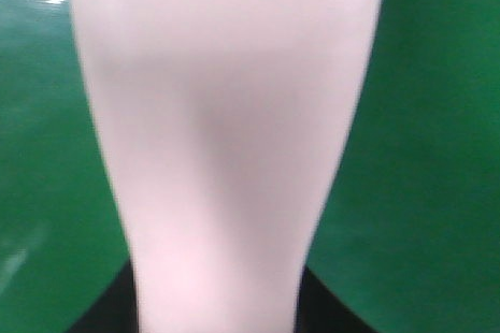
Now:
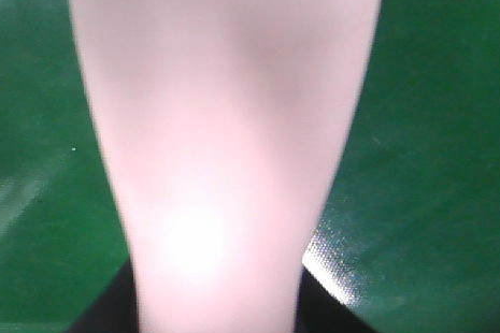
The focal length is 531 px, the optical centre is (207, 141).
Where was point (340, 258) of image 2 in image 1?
hidden
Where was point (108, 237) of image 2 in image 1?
hidden
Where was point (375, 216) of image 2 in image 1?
[350, 289]
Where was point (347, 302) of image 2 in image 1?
out of view
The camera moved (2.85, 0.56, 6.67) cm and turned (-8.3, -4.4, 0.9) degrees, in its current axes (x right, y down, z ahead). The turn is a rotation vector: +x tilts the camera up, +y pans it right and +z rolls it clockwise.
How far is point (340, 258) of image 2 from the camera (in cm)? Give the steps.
In image 1: hidden, so can't triangulate
Estimated depth ≈ 18.4 cm
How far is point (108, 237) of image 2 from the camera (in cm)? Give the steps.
In image 1: hidden, so can't triangulate
Estimated depth ≈ 18.8 cm
